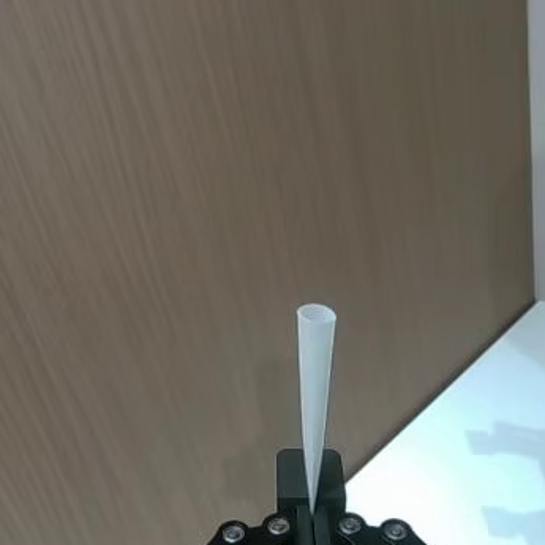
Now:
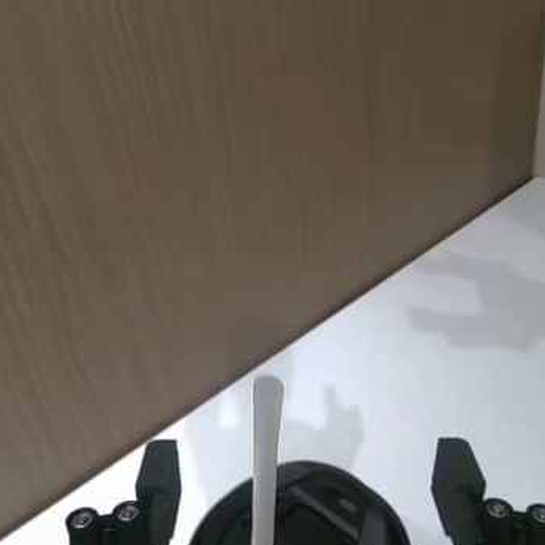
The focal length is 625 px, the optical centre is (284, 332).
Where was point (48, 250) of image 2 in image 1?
[96, 476]
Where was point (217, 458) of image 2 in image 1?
out of view
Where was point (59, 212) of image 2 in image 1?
[104, 444]
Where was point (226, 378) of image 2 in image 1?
out of view
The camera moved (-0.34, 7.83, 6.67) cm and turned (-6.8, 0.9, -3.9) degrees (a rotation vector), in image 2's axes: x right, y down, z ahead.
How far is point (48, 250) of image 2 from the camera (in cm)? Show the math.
In image 1: (96, 476)
Lens distortion: small
Without the rotation = (96, 476) rotated by (6.8, -0.9, 3.9) degrees = (82, 387)
Parallax in y = 387 - 250 = 137 px
Pixels from centre = 387 - 332 = 55 px
Depth = (focal length · move down - pixels from centre · move ahead) / parallax = (625 · 7.83 - 55 · 6.67) / 137 = (4893.75 - 366.85) / 137 = 4526.9 / 137 = 33.0 cm
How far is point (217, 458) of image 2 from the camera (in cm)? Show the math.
In image 1: out of view, so can't triangulate
Estimated depth ≈ 41.8 cm
